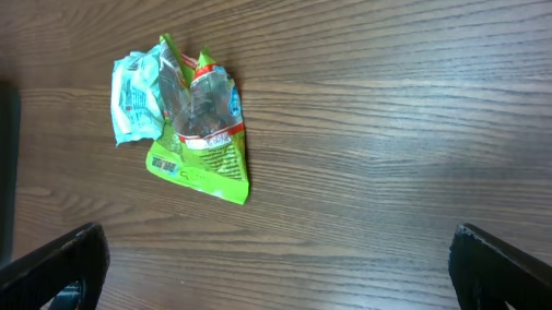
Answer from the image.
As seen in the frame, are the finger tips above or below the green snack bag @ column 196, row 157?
below
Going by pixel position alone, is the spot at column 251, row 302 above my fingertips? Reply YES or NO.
NO
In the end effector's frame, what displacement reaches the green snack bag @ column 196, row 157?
left 8.8 cm, down 13.3 cm and forward 25.5 cm
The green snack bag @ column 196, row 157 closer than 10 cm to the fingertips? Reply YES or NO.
NO
